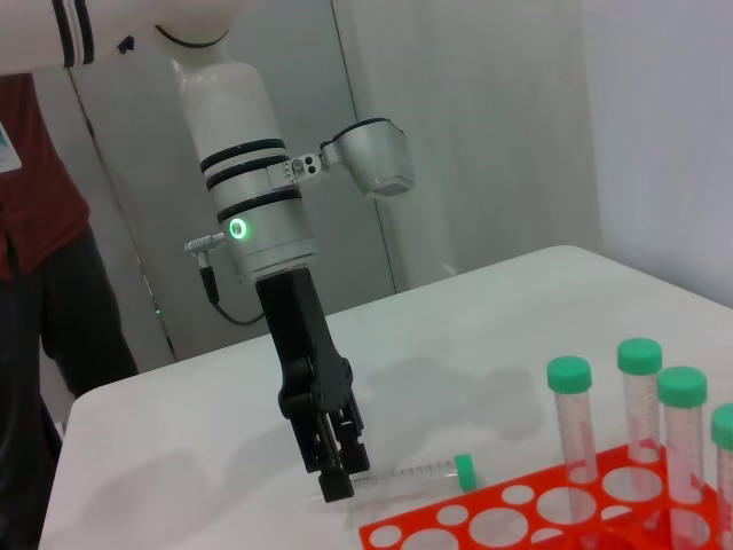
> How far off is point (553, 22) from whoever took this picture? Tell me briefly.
The range from the camera to point (553, 22) is 87.2 cm.
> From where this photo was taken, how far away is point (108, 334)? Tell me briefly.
Looking through the camera, point (108, 334) is about 126.9 cm away.
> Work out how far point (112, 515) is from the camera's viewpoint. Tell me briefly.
The camera is separated from point (112, 515) by 54.7 cm.
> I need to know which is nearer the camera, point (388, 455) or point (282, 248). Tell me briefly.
Between point (282, 248) and point (388, 455), the nearer to the camera turns out to be point (282, 248).
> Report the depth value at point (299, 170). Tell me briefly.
Point (299, 170) is at a depth of 46.2 cm.
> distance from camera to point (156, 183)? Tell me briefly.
The estimated depth of point (156, 183) from the camera is 169.4 cm.
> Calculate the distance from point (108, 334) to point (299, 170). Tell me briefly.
Point (299, 170) lies at a distance from point (108, 334) of about 93.3 cm.
